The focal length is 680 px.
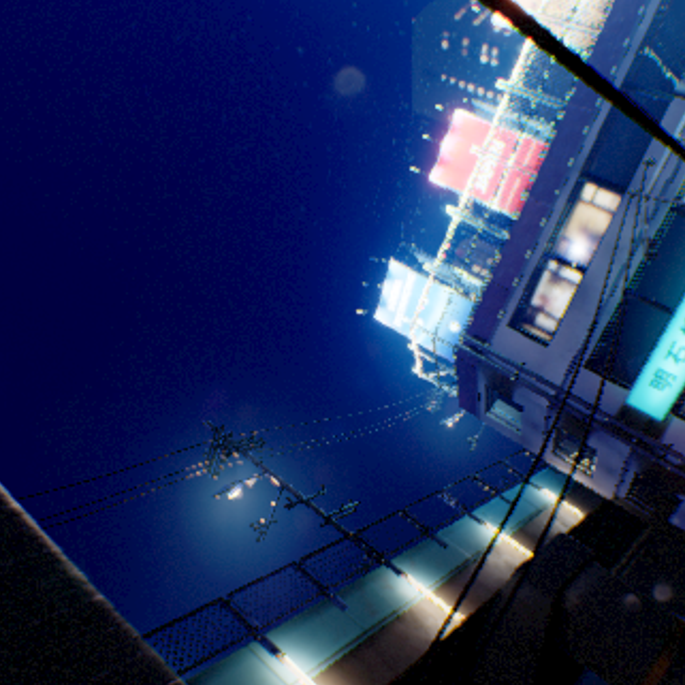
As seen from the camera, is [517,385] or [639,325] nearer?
[639,325]

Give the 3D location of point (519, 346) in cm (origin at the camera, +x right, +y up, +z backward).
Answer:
(620, -27, -2370)

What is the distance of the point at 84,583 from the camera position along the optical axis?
1322 cm

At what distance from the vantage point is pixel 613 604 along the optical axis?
62.0ft

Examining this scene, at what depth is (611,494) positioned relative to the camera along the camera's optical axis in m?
24.2

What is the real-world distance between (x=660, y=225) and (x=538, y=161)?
217 inches

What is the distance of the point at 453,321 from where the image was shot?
26.8 meters

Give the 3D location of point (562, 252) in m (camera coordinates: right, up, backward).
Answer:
(7.47, 2.90, -23.32)

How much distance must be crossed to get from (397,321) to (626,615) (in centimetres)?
1430

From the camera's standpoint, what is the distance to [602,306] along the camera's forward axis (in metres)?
22.0

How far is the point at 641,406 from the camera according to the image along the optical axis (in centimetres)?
2131

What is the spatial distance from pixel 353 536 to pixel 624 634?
7.82 metres

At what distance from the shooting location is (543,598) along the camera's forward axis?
1833 centimetres

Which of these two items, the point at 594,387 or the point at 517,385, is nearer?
the point at 594,387

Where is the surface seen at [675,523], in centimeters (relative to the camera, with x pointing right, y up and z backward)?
(1137, -626, -2257)

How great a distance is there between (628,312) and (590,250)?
240 cm

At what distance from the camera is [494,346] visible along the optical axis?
79.7 ft

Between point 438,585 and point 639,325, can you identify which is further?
point 639,325

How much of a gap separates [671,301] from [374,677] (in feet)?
48.1

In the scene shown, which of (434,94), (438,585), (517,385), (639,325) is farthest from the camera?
(434,94)

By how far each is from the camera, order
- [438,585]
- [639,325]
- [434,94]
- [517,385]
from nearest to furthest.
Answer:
[438,585], [639,325], [517,385], [434,94]

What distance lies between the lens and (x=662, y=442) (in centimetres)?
2105

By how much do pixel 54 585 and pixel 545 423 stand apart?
17.1 meters
